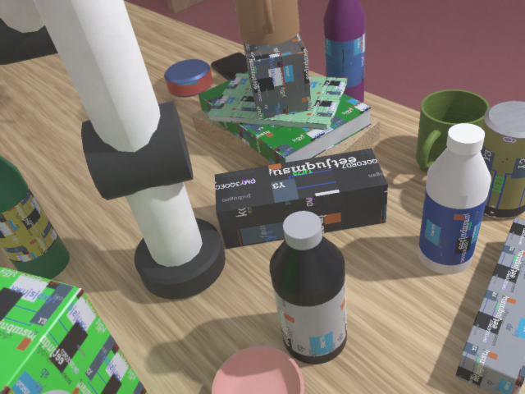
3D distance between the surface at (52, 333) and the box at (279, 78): 44 centimeters
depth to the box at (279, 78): 62 centimeters
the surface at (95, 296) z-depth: 56 centimeters
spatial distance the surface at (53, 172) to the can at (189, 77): 28 centimeters
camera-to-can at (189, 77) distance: 85 centimeters
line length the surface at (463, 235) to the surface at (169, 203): 29 centimeters
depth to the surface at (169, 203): 47 centimeters
